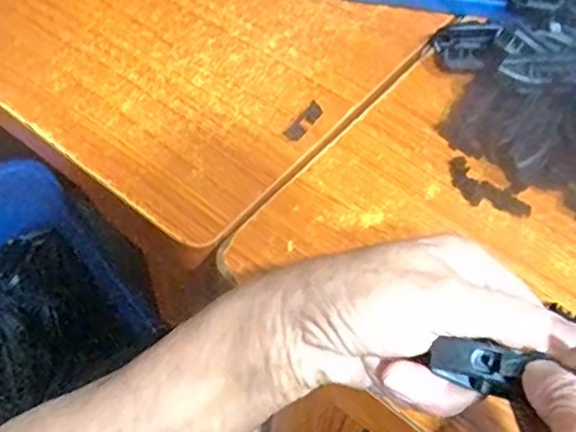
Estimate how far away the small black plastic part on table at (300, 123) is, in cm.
42.7
